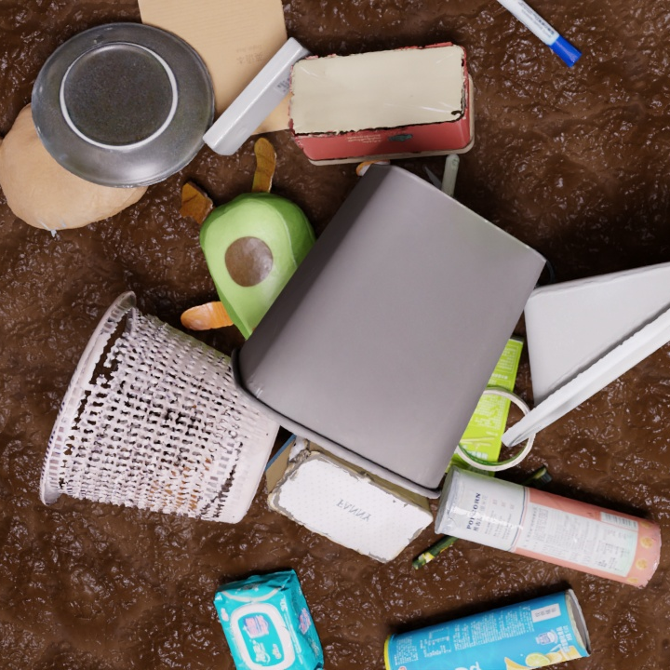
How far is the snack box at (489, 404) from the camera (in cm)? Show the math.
Edge pixels: (521, 339), (460, 467)
True span across the line of sight ~ 14.7 cm
Apparent span = sqrt((521 - 460)**2 + (467 - 339)**2) = 142 px
Focal length ~ 850 px
Distance = focal length * true span / apparent span = 850 * 14.7 / 142 = 88.0 cm
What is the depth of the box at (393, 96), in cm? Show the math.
Edge pixels: (289, 110), (473, 93)
True span across the line of sight ~ 17.3 cm
Apparent span = sqrt((473 - 289)**2 + (110 - 93)**2) = 185 px
Distance = focal length * true span / apparent span = 850 * 17.3 / 185 = 79.5 cm
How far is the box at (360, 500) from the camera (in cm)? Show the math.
Edge pixels: (270, 464), (417, 536)
True span across the line of sight ~ 16.9 cm
Apparent span = sqrt((417 - 270)**2 + (536 - 464)**2) = 164 px
Distance = focal length * true span / apparent span = 850 * 16.9 / 164 = 87.6 cm
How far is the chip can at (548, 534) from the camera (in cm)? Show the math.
Edge pixels: (441, 498), (659, 558)
True span across the line of sight ~ 22.7 cm
Apparent span = sqrt((659 - 441)**2 + (558 - 498)**2) = 226 px
Distance = focal length * true span / apparent span = 850 * 22.7 / 226 = 85.4 cm
